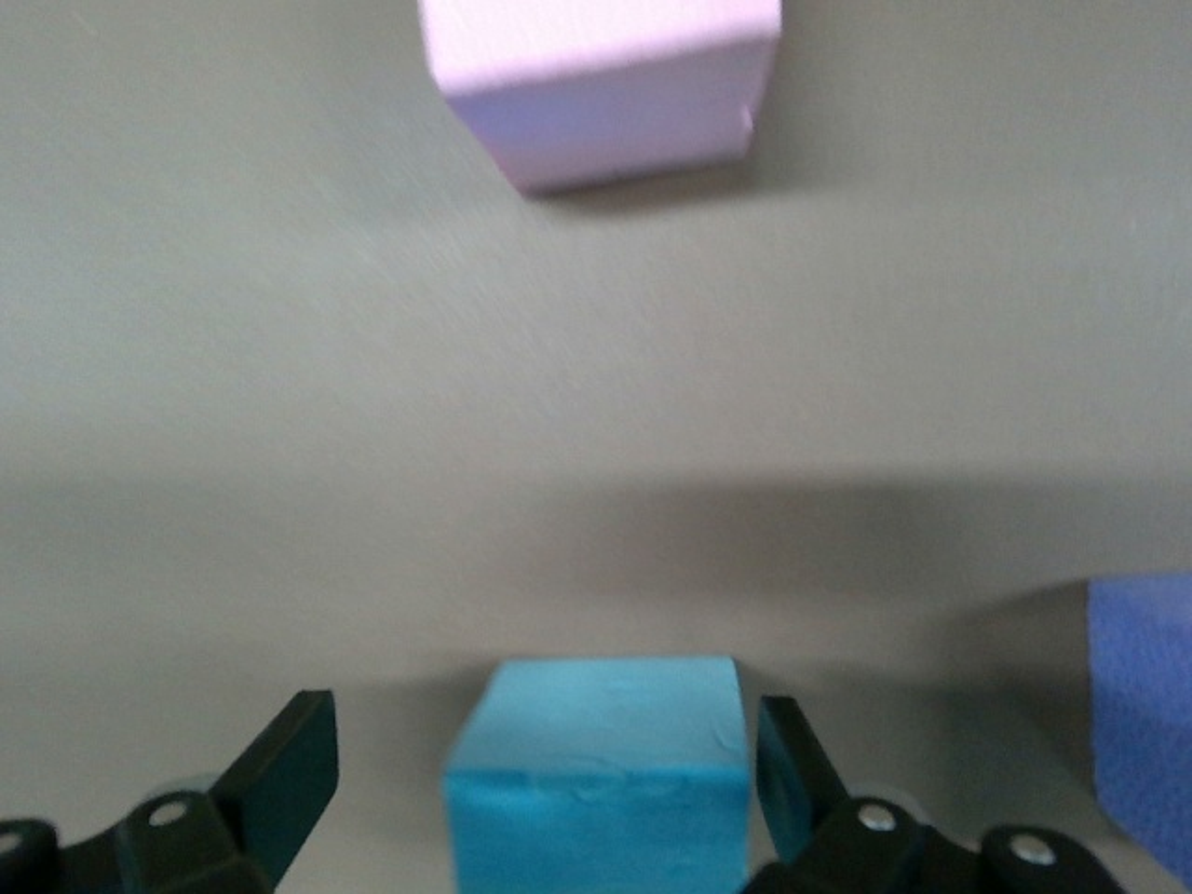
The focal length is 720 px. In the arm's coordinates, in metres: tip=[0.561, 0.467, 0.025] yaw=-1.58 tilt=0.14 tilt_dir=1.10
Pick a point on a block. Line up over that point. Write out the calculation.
Block: at (598, 772)
Where the gripper would land: (553, 712)
Gap right in the image ≈ 0.014 m
Gap up in the image ≈ 0.000 m
Image right, in the arm's axes = (cos(yaw), sin(yaw)) = (cos(-1.58), sin(-1.58)) = (-0.009, -1.000)
Image up, in the arm's axes = (-sin(yaw), cos(yaw)) = (1.000, -0.009)
Move = gap right · image right + gap up · image up = 0.014 · (-0.009, -1.000) + 0.000 · (1.000, -0.009) = (0.000, -0.014) m
New position = tip + move = (0.561, 0.467) + (0.000, -0.014) = (0.561, 0.453) m
Length of the move = √(0.000² + (-0.014)²) = 0.014 m
Already lined up (within 0.02 m)? 0.014 < 0.02, so yes
